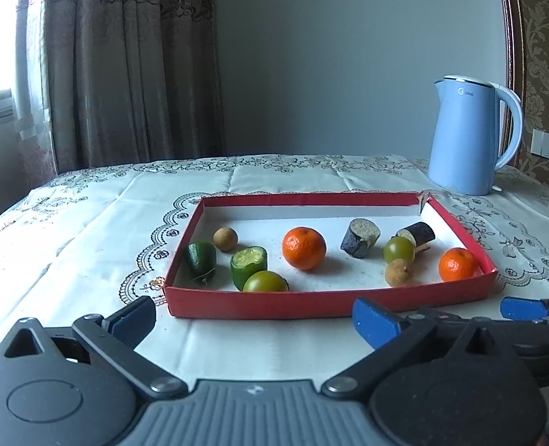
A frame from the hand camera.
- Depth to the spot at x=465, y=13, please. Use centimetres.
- approximately 76.1 cm
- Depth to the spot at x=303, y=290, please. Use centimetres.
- approximately 27.4 cm
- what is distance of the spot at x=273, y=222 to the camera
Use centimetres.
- approximately 38.9 cm
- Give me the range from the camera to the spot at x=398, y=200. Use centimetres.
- approximately 39.9 cm
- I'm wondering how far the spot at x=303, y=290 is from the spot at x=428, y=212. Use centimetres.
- approximately 23.7 cm
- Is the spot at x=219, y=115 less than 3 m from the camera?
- yes
